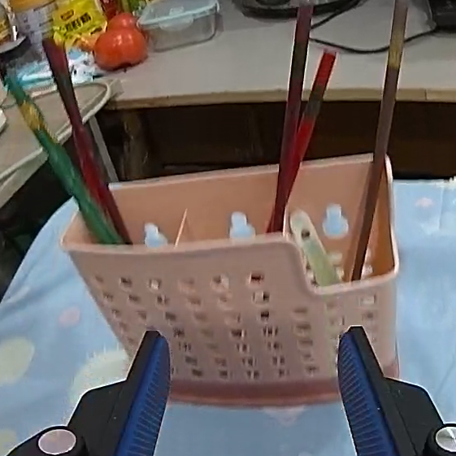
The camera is 302 millimetres above the table.
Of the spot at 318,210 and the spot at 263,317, the spot at 263,317 is lower.
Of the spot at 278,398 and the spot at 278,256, the spot at 278,398 is lower.
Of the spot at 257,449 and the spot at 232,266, the spot at 232,266 is higher.
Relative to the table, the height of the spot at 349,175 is 128 millimetres.
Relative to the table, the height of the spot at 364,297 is 91 millimetres.
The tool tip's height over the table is 192 millimetres.
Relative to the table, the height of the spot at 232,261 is 129 millimetres.
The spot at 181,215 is 110 millimetres above the table.
